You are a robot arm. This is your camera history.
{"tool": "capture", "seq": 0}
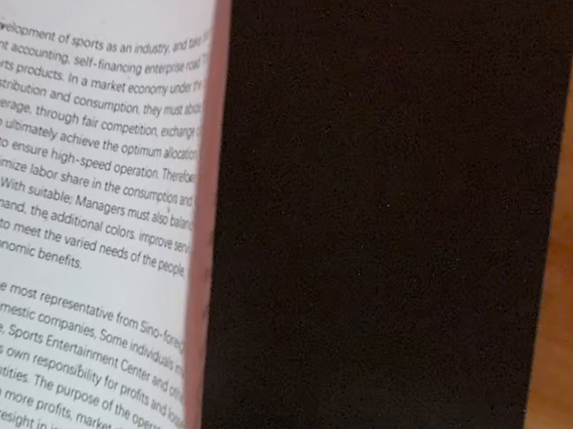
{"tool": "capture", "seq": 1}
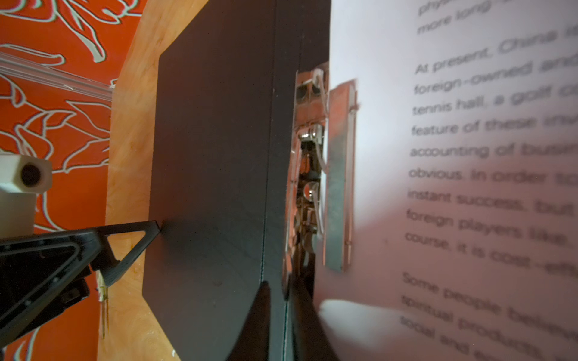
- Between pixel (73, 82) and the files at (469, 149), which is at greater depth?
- It's pixel (73, 82).
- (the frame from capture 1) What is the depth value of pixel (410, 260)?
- I'd estimate 6.5cm.
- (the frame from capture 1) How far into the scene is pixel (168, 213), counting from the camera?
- It's about 22.4cm away.
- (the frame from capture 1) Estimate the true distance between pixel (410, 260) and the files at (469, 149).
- About 3.6cm.
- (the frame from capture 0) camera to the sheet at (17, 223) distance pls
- Estimated at 16.4cm.
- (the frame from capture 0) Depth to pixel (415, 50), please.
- 18.0cm from the camera.
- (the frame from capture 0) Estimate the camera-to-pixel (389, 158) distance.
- Around 17.5cm.
